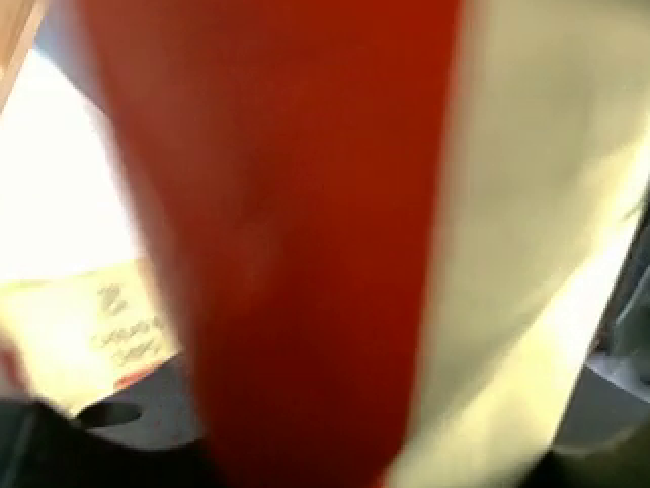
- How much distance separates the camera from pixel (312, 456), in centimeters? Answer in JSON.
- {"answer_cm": 6.5}
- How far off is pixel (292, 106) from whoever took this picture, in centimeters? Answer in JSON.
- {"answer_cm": 5.3}
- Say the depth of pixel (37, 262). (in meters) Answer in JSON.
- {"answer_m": 0.702}
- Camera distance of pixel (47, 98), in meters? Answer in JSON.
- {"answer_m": 0.877}
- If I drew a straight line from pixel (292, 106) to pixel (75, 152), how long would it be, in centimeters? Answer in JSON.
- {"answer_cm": 82.9}
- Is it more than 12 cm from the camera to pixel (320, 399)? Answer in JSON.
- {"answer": false}
